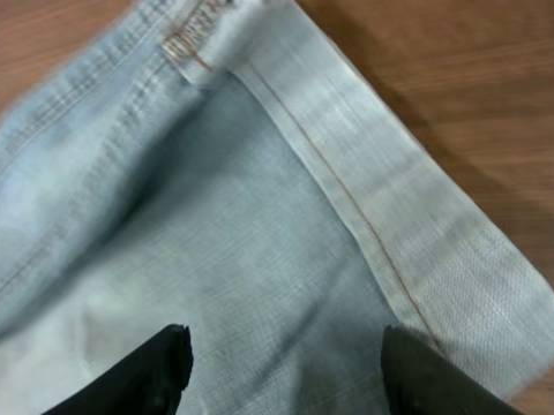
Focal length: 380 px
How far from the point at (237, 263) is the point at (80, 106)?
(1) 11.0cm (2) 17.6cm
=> 1
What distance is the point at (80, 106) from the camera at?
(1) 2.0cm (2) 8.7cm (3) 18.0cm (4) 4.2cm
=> 3
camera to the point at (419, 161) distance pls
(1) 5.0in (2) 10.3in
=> 1
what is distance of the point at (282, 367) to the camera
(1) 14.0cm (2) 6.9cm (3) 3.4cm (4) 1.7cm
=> 1
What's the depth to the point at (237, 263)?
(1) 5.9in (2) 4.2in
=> 1
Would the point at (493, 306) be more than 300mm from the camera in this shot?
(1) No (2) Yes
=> 1
